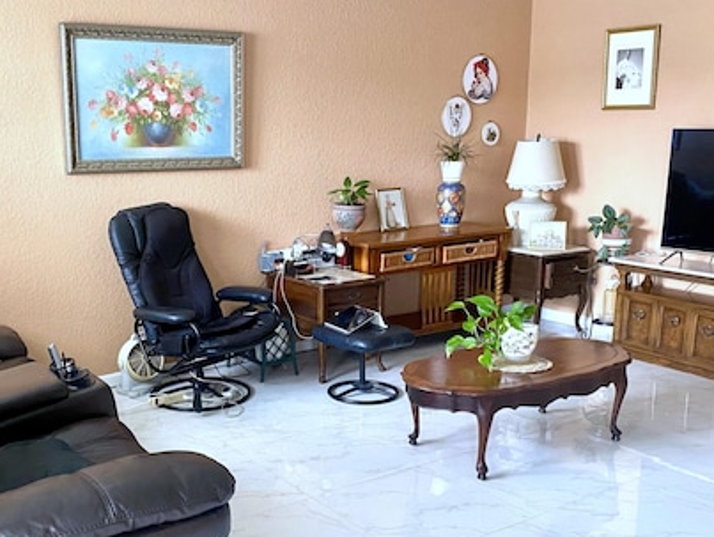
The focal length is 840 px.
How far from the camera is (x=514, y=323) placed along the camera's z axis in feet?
11.8

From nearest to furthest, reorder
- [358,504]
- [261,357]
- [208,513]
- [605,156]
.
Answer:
[208,513], [358,504], [261,357], [605,156]

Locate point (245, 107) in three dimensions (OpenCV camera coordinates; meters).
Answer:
(-0.64, -0.91, 4.81)

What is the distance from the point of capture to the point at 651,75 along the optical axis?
5.43 m

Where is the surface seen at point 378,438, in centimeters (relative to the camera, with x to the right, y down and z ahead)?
(10, 79, 391)

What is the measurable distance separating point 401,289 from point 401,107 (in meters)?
1.19

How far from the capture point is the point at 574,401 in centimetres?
451

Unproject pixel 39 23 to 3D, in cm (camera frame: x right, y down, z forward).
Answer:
(-155, -119, 407)

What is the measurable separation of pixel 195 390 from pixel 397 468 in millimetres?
1248

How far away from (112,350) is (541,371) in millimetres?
2328

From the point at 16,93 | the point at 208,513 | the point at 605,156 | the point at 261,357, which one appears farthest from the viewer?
the point at 605,156

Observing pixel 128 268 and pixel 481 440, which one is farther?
pixel 128 268

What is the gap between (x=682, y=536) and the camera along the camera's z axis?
10.0 ft

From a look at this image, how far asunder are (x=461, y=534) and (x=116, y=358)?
93.0 inches

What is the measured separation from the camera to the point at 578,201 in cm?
597

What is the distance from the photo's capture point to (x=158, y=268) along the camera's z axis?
440 centimetres

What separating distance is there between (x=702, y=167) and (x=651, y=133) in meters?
0.52

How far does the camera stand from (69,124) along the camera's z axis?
13.7ft

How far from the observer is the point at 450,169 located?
5.65 metres

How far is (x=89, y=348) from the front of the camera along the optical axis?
14.7 feet

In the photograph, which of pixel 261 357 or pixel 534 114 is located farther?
pixel 534 114

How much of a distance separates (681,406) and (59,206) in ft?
11.0
